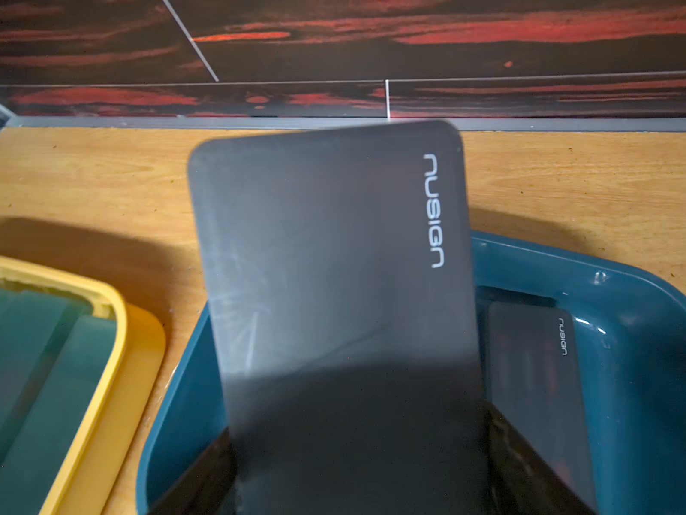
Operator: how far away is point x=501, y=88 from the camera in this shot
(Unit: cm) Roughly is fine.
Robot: Looks like 33 centimeters.
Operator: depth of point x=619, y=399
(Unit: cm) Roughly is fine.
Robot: 21 centimeters or so.
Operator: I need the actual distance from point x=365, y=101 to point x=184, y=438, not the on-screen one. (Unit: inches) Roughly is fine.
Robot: approx 15 inches
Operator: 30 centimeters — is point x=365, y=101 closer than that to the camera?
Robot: no
